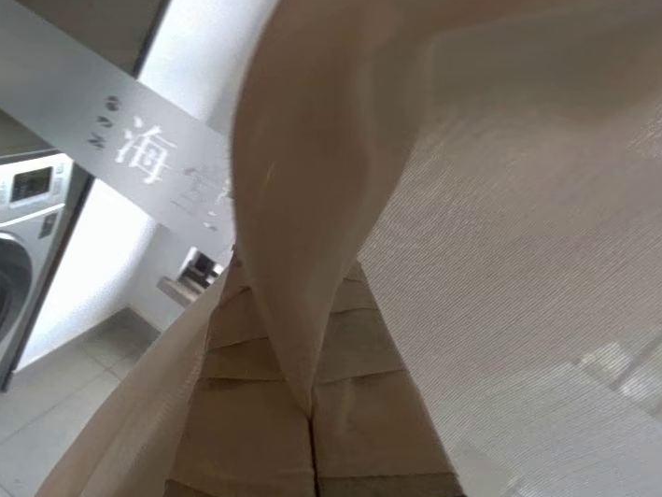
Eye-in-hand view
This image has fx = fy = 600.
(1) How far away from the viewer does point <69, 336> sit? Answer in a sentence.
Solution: Point <69, 336> is at a depth of 163.4 centimetres.
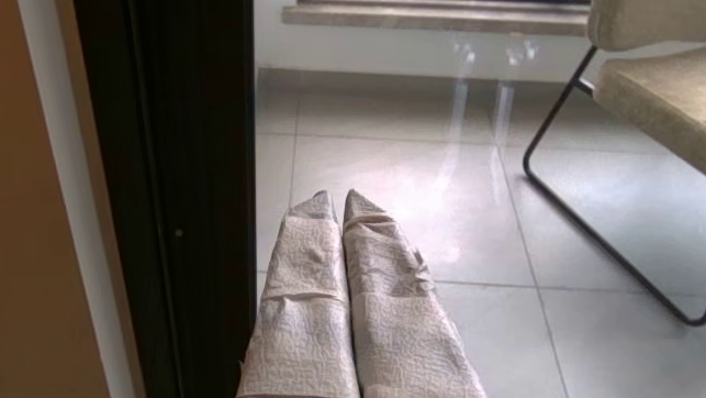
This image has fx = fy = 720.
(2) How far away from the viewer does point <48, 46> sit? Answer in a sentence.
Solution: Point <48, 46> is at a depth of 44.9 centimetres.
